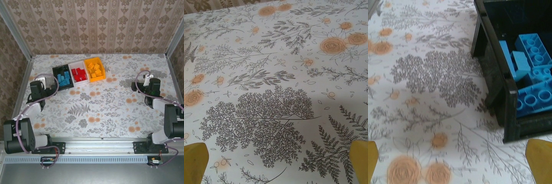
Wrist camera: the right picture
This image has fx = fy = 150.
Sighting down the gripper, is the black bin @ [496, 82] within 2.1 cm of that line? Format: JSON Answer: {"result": false}
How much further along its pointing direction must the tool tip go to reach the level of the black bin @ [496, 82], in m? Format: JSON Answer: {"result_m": 0.083}
